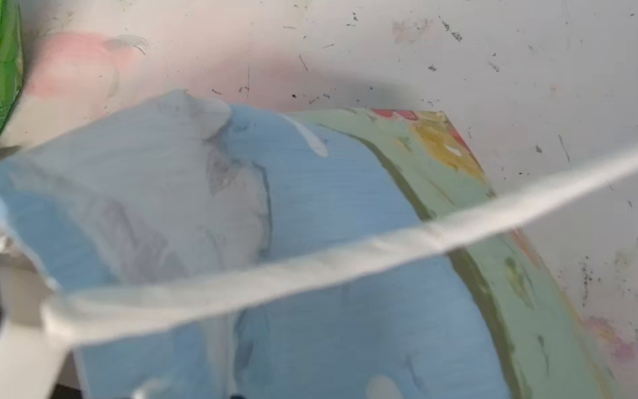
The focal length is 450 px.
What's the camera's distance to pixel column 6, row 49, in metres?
Approx. 0.357 metres
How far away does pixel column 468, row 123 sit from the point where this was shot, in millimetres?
Approx. 369 millimetres
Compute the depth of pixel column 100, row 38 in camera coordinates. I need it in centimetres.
Approx. 42.2 centimetres
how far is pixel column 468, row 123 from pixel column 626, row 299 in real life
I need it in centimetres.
Approx. 13.4 centimetres
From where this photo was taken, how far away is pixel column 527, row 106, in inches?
Approx. 14.5 inches
